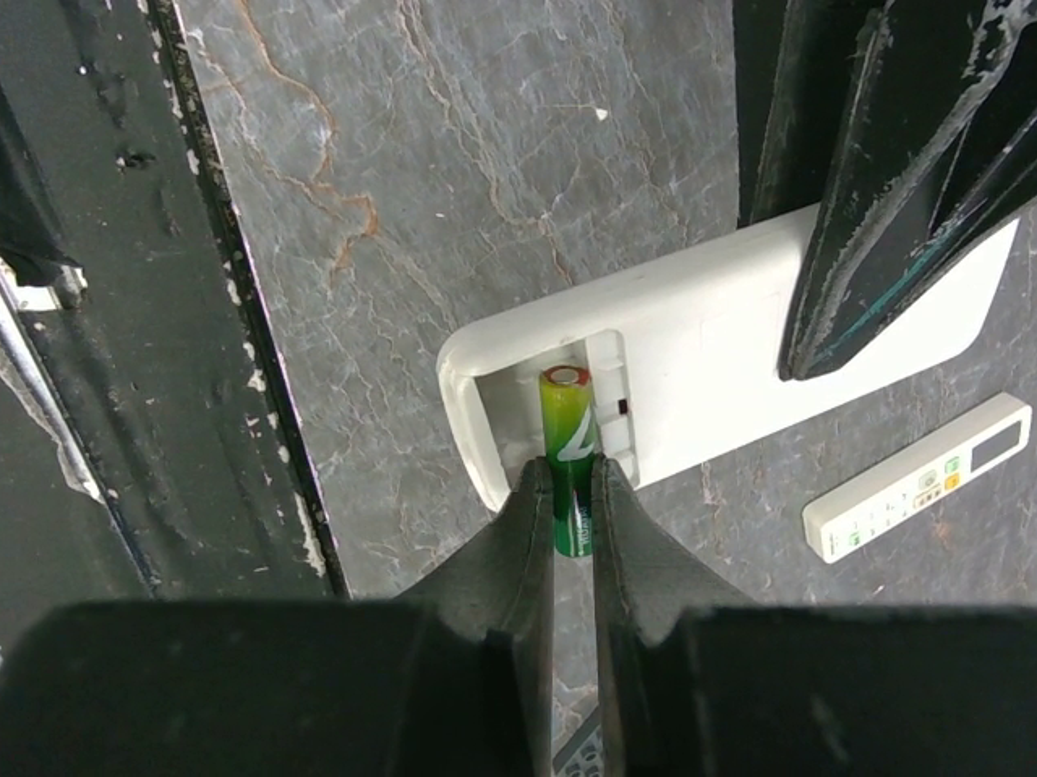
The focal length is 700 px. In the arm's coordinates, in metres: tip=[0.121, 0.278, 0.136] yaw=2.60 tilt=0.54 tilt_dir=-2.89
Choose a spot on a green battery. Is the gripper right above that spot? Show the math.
Green battery: at (563, 381)
Going straight down, the gripper lands at: (441, 281)
Gap right in the picture ≈ -0.005 m, ignoring height (the point only appears right of the landing spot because of the viewpoint)
Gap up in the picture ≈ 0.027 m, ignoring height (the point only appears below the landing spot because of the viewpoint)
Picture right, in the arm's axes = (cos(yaw), sin(yaw)) = (cos(2.60), sin(2.60)) = (-0.857, 0.516)
Picture up, in the arm's axes = (-sin(yaw), cos(yaw)) = (-0.516, -0.857)
Move = gap right × picture right + gap up × picture up = -0.005 × (-0.857, 0.516) + 0.027 × (-0.516, -0.857) = (-0.010, -0.026) m
New position = tip + move = (0.121, 0.278) + (-0.010, -0.026) = (0.111, 0.252) m
Length of the move = √((-0.010)² + (-0.026)²) = 0.028 m
Lined up (within 0.02 m)? 0.028 ≥ 0.02, so no
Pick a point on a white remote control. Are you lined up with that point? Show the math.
White remote control: at (869, 505)
Going straight down, the gripper lands at: (441, 281)
Gap right in the picture ≈ 0.220 m
Gap up in the picture ≈ -0.158 m
Picture right, in the arm's axes = (cos(yaw), sin(yaw)) = (cos(2.60), sin(2.60)) = (-0.857, 0.516)
Picture up, in the arm's axes = (-sin(yaw), cos(yaw)) = (-0.516, -0.857)
Move = gap right × picture right + gap up × picture up = 0.220 × (-0.857, 0.516) + (-0.158) × (-0.516, -0.857) = (-0.107, 0.249) m
New position = tip + move = (0.121, 0.278) + (-0.107, 0.249) = (0.014, 0.527) m
Length of the move = √((-0.107)² + 0.249²) = 0.271 m
Lined up (within 0.02 m)? 0.271 ≥ 0.02, so no
